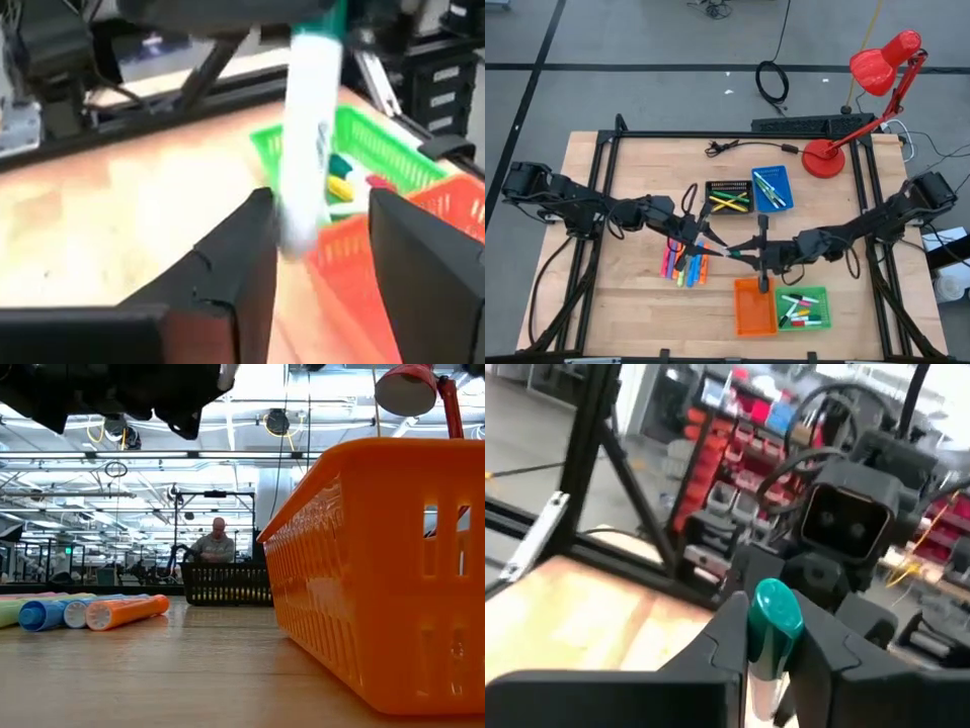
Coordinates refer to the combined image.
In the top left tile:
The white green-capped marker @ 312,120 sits 2.0 centimeters from the gripper's fingertips.
